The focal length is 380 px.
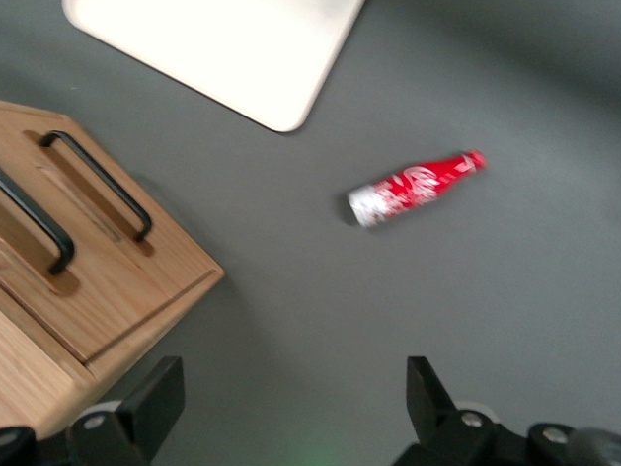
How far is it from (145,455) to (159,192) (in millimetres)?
534

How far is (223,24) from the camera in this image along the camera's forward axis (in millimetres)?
542

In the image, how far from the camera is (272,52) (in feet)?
1.787

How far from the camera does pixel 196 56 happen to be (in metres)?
0.553

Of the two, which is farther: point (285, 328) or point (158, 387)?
point (285, 328)

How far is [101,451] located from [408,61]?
56.6 centimetres

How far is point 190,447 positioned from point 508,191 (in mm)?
689

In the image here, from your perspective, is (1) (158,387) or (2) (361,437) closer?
(1) (158,387)

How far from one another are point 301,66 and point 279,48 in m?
0.040

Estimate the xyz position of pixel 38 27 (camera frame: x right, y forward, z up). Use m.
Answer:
(-0.402, 0.565, 0.306)

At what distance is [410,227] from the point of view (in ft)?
1.888

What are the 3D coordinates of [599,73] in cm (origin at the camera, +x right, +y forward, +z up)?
(40.0, 51.7, 22.1)

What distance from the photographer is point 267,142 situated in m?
0.571

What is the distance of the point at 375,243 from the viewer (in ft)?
1.918

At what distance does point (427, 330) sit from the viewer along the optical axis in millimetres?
603

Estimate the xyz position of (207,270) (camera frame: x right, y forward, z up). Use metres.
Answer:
(-0.154, 0.573, -0.056)

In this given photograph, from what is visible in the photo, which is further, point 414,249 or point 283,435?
point 283,435

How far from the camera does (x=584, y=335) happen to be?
1.919 ft

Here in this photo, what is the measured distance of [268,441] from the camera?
0.664 meters

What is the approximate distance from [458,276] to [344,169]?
0.794 feet

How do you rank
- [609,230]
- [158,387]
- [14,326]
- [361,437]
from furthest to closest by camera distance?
[361,437]
[609,230]
[14,326]
[158,387]

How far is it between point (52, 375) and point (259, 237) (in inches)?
14.02

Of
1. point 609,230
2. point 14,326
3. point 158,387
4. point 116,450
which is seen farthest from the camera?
point 609,230
